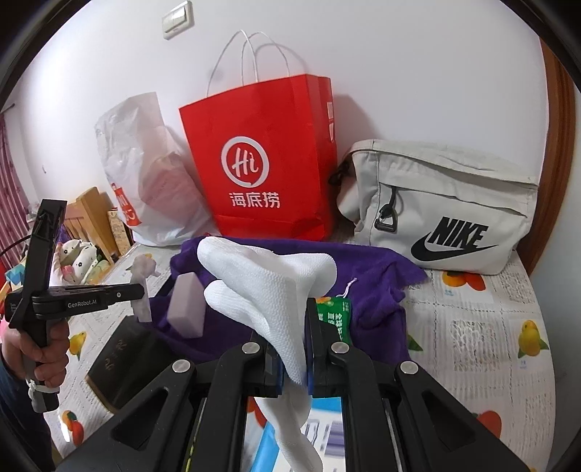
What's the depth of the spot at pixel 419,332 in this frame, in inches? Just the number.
9.3
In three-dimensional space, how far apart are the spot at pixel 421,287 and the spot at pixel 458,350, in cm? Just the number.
11.3
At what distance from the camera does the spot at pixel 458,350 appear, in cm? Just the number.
19.9
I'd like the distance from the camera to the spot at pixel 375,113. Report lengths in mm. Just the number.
324
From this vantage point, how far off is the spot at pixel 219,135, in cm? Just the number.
30.3
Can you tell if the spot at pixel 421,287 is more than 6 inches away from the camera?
Yes
